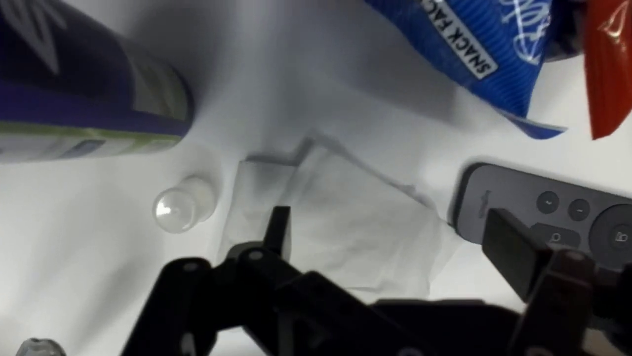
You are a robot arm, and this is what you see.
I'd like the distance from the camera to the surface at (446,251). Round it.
I'd say 22 cm.
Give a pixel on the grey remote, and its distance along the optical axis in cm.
(513,190), 21 cm
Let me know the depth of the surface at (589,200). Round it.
The surface at (589,200) sits about 21 cm away.
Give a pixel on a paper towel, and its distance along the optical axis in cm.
(355,232), 21 cm
